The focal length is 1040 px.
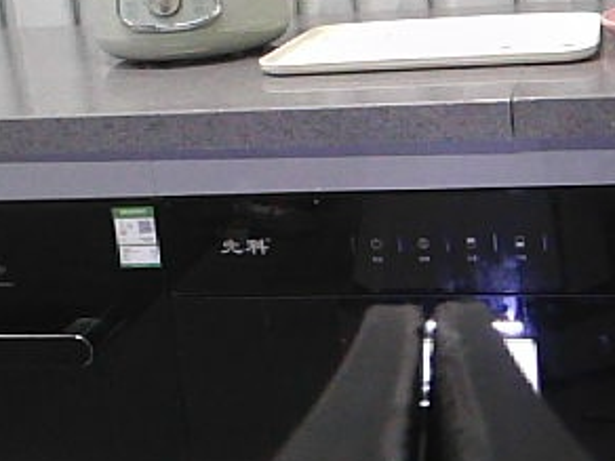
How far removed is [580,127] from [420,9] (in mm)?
699

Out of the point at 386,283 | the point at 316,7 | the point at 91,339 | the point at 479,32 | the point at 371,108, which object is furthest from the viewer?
the point at 316,7

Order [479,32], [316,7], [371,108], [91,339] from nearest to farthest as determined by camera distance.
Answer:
[371,108] → [91,339] → [479,32] → [316,7]

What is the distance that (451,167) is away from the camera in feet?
3.246

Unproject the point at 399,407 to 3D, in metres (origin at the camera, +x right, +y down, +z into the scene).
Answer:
(0.008, 0.016, 0.094)

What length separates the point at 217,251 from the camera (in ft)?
3.582

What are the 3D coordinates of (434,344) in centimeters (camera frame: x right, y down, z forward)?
(1.3, 1.1, 10.6)

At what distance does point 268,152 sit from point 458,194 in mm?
191

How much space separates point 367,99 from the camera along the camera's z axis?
998 mm

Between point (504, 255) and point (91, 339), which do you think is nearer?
point (504, 255)

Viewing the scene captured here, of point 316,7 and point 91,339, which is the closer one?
point 91,339

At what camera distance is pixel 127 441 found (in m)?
1.200

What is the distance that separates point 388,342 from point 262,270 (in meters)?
0.982

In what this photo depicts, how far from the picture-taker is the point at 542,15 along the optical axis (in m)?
1.314

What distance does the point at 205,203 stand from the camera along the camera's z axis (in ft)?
3.532

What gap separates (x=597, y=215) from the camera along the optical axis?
97.1cm

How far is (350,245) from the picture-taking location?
3.447ft

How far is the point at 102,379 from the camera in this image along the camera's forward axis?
118.0 centimetres

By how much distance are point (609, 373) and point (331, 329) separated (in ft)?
0.926

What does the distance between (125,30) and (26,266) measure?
303mm

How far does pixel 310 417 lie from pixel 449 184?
3.007 ft

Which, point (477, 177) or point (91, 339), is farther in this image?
point (91, 339)

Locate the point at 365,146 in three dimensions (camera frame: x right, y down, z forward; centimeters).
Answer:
(5.5, -8.1, 100.2)
